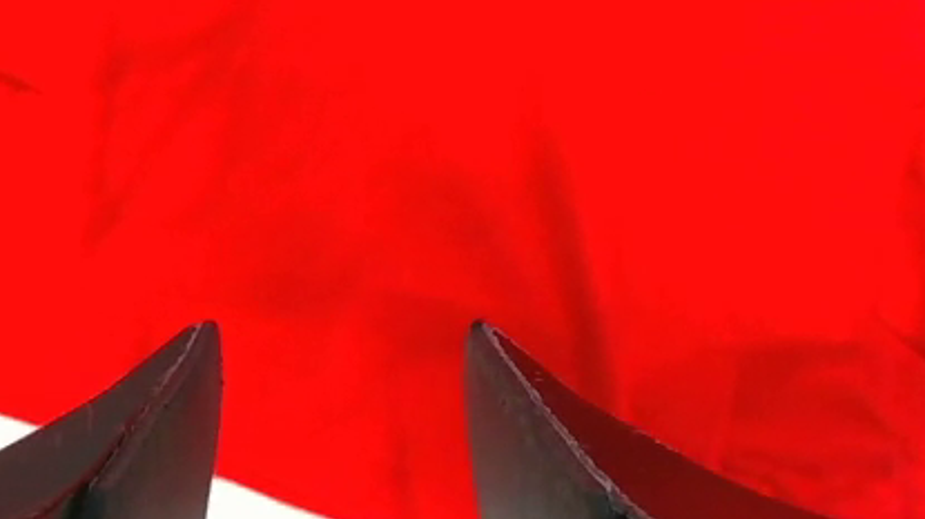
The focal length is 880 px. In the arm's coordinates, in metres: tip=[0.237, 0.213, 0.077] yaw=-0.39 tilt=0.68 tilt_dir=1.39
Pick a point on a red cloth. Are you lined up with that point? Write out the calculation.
Red cloth: pixel (65, 27)
Spot straight below the gripper: (387, 259)
Error right in the picture ≈ -0.078 m
Error up in the picture ≈ 0.055 m
Picture right, in the arm's axes = (cos(yaw), sin(yaw)) = (cos(-0.39), sin(-0.39)) = (0.925, -0.380)
Picture up, in the arm's axes = (-sin(yaw), cos(yaw)) = (0.380, 0.925)
Move = error right × picture right + error up × picture up = -0.078 × (0.925, -0.380) + 0.055 × (0.380, 0.925) = (-0.051, 0.081) m
New position = tip + move = (0.237, 0.213) + (-0.051, 0.081) = (0.186, 0.294) m
Length of the move = √((-0.051)² + 0.081²) = 0.096 m
Lined up (within 0.02 m)? 0.096 ≥ 0.02, so no
